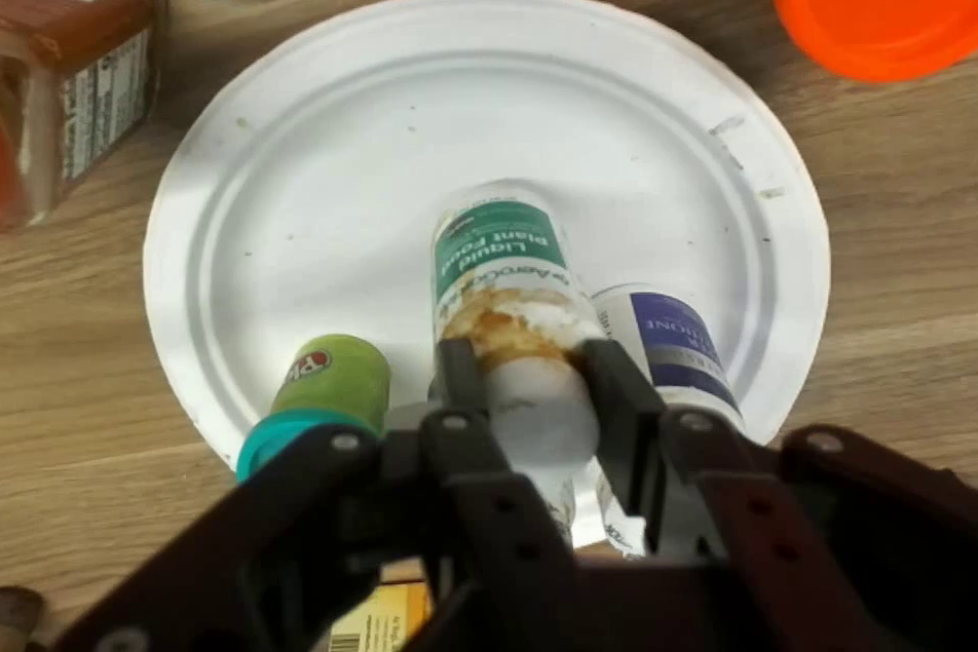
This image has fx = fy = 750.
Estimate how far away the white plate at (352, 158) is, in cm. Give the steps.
Physical span ≈ 20.2 cm
Opposite edges: (146, 234), (821, 206)
Apparent span = √((821 - 146)² + (234 - 206)²) = 676 px
Distance = focal length · physical span / apparent span = 750 · 20.2 / 676 = 22.4 cm
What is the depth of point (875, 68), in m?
0.16
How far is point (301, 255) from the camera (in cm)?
25.9
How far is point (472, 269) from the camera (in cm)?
18.9
